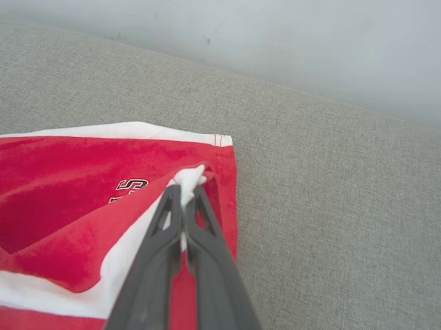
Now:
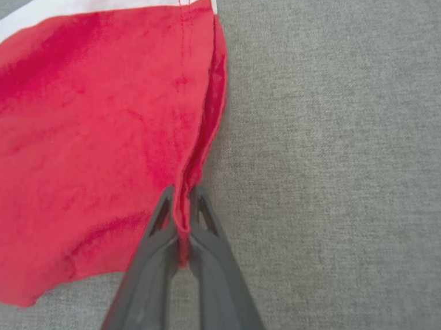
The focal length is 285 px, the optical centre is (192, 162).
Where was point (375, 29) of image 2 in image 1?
[358, 297]
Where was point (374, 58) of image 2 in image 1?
[348, 322]
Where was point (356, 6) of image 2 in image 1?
[354, 270]
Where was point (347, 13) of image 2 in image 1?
[346, 274]
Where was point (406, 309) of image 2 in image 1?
out of view
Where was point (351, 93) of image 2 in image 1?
out of view
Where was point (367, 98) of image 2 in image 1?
out of view
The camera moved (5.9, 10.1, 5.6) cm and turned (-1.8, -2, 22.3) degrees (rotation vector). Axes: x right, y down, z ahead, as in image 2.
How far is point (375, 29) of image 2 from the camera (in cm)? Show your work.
Match in image 1: (358, 297)
Lens distortion: small
Corrected for the turn = (358, 297) rotated by (1.8, 2, -22.3) degrees = (408, 214)
Parallax in y = 214 - 29 = 185 px
Pixels from centre = 214 - 162 = 52 px
Depth = (focal length · move down - pixels from centre · move ahead) / parallax = (285 · 10.1 - 52 · 5.6) / 185 = (2878.5 - 291.2) / 185 = 2587.3 / 185 = 14.0 cm
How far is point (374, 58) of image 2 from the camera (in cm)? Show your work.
Match in image 1: (348, 322)
Lens distortion: small
Corrected for the turn = (348, 322) rotated by (1.8, 2, -22.3) degrees = (407, 241)
Parallax in y = 241 - 58 = 183 px
Pixels from centre = 241 - 162 = 79 px
Depth = (focal length · move down - pixels from centre · move ahead) / parallax = (285 · 10.1 - 79 · 5.6) / 183 = (2878.5 - 442.4) / 183 = 2436.1 / 183 = 13.3 cm
